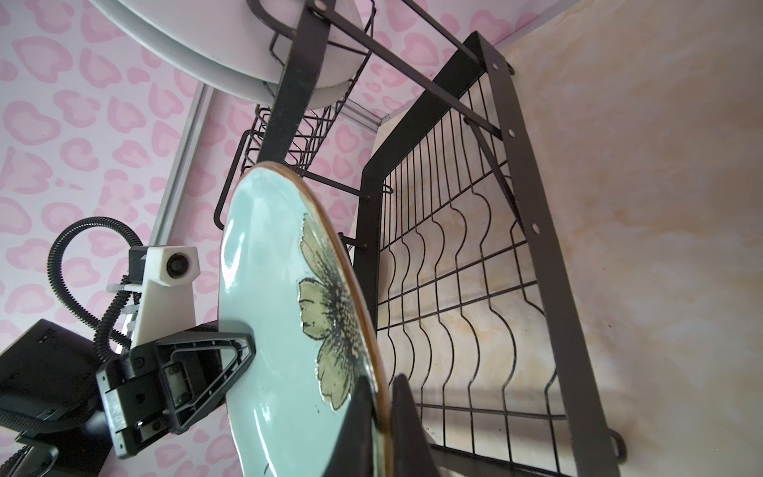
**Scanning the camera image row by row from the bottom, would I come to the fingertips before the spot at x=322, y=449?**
no

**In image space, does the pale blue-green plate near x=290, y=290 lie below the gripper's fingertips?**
no

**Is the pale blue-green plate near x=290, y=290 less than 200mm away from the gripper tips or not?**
yes

